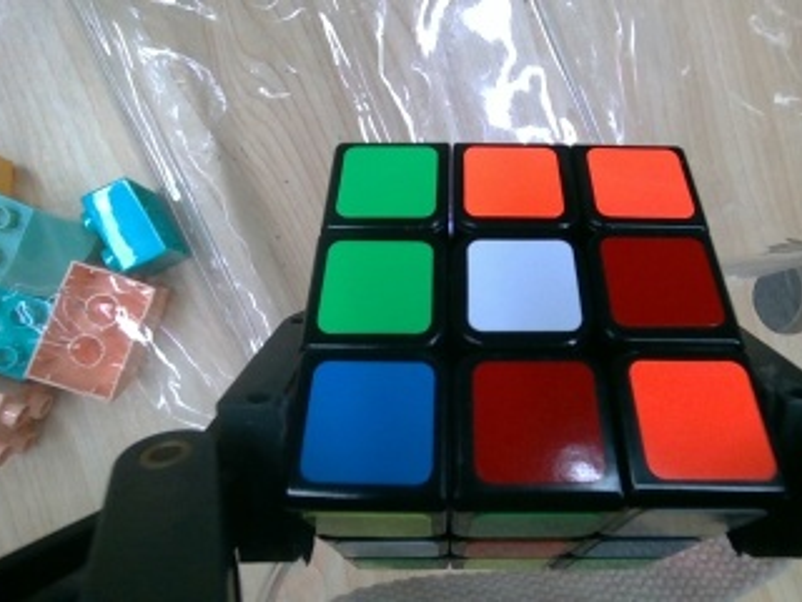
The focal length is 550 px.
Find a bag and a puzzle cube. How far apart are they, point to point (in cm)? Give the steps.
Bag: pixel (449, 76), depth: about 25.7 cm
Puzzle cube: pixel (525, 322), depth: about 7.3 cm
Gap across the image: about 10.9 cm
Depth gap = 25.7 - 7.3 = 18.4 cm
Straight-line distance = sqrt(gap across the image^2 + depth gap^2) = sqrt(10.9^2 + 18.4^2) = 21.4 cm
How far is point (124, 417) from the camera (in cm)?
23.2
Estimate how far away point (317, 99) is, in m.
0.245
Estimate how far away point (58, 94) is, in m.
0.225
